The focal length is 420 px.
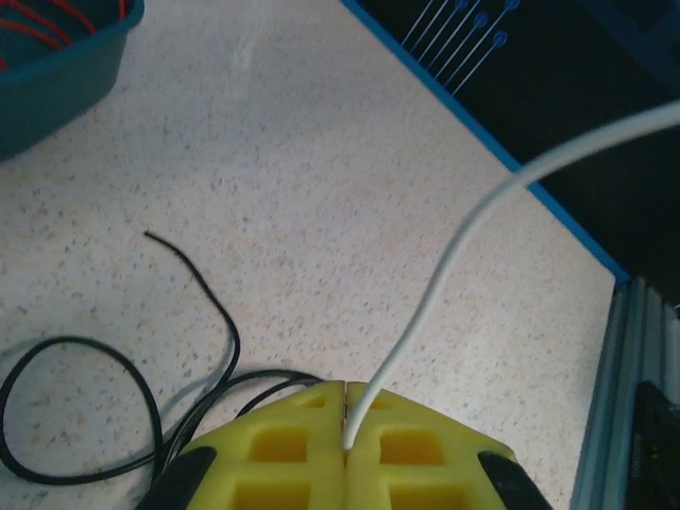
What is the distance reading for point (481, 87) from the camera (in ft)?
1.933

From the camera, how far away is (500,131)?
1.967 ft

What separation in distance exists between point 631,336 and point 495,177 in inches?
9.34

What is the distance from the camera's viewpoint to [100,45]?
0.208 meters

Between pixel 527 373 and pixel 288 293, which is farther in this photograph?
pixel 527 373

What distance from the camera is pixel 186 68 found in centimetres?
33.3

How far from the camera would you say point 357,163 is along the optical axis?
0.380 m

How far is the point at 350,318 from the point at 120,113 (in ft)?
0.675

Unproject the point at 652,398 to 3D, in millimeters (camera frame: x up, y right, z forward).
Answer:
(-137, 297, 389)

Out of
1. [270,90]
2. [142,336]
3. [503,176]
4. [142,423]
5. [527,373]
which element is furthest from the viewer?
[503,176]

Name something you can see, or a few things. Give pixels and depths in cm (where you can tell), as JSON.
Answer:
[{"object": "white cable", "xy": [414, 320]}, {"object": "table", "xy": [320, 159], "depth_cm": 35.4}]

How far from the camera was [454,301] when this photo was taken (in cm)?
33.9

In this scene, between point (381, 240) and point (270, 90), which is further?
point (270, 90)

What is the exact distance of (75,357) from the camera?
7.25 inches

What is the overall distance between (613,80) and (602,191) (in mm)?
142

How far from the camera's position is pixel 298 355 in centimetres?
24.0

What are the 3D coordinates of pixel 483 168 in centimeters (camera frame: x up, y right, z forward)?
(10.6, 17.8, 51.0)

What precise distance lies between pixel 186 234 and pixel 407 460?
0.689 feet
